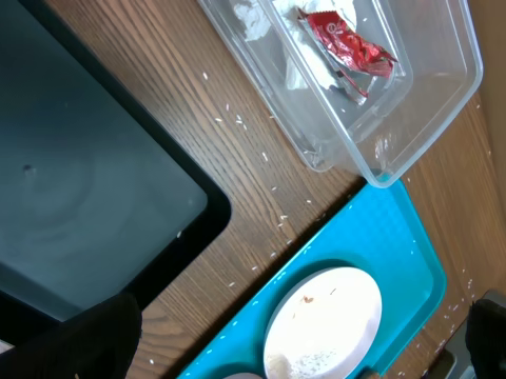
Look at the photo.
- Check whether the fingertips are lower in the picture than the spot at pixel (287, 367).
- Nope
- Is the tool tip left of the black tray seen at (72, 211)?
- Nope
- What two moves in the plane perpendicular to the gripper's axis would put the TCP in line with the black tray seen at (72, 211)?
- Left: 7.5 inches, down: 2.6 inches
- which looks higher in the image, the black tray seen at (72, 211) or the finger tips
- The black tray seen at (72, 211)
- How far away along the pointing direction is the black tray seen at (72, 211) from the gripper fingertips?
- 6.7 inches
